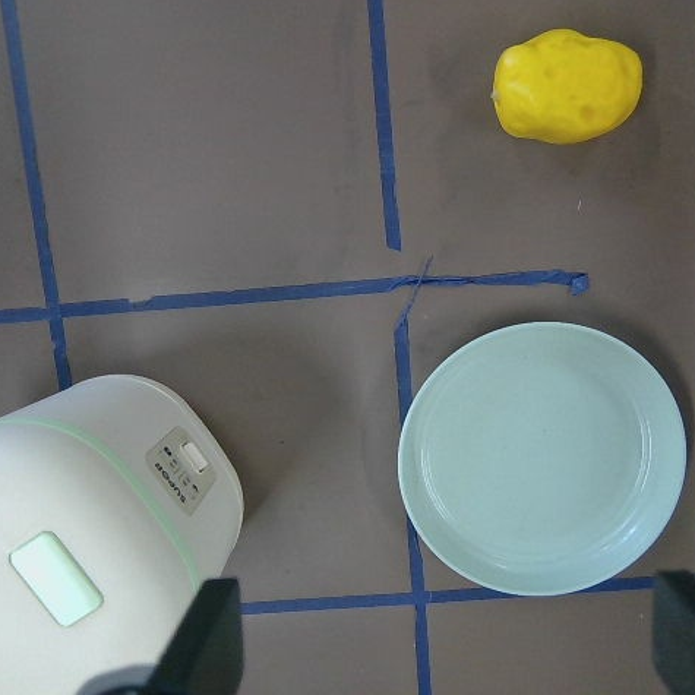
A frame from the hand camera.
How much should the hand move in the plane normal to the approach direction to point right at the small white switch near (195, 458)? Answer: left 136 mm / down 37 mm
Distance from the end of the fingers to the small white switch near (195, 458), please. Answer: ~295 mm
